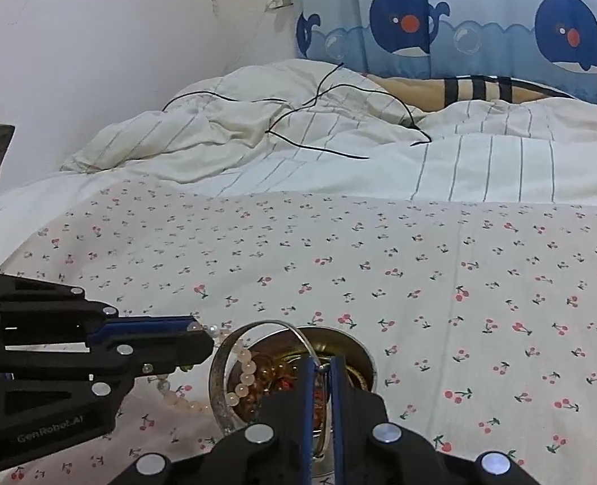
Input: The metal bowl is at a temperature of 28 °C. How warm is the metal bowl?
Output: 28 °C
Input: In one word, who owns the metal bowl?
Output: Unknown
Input: Which of the rumpled quilt at (490, 157) and the point at (112, 118) is at the greater distance from the camera?
Output: The point at (112, 118), I'd say.
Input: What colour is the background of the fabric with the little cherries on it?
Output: White or very pale pink
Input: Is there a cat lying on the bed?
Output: No, there's no cat on the bed.
